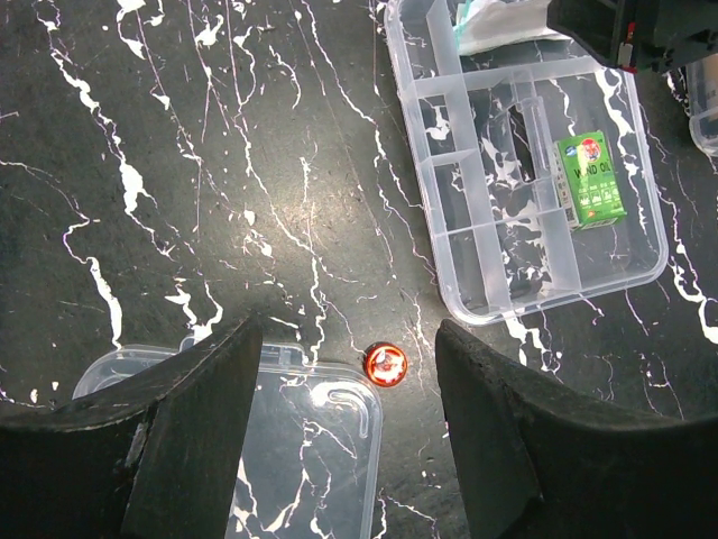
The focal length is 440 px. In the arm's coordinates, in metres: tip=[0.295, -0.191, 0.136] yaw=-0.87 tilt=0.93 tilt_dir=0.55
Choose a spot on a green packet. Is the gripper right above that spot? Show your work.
Green packet: at (587, 185)
Spot straight below the gripper: (309, 311)
Error right in the image ≈ 0.170 m
Error up in the image ≈ 0.079 m
Image right, in the arm's axes = (cos(yaw), sin(yaw)) = (cos(-0.87), sin(-0.87)) = (0.645, -0.764)
Image up, in the arm's axes = (-sin(yaw), cos(yaw)) = (0.764, 0.645)
Move = error right × image right + error up × image up = 0.170 × (0.645, -0.764) + 0.079 × (0.764, 0.645) = (0.170, -0.079) m
Goal = tip + move = (0.295, -0.191) + (0.170, -0.079) = (0.465, -0.270) m
Distance to move = √(0.170² + (-0.079)²) = 0.187 m
Lined up (within 0.02 m)? 0.187 ≥ 0.02, so no
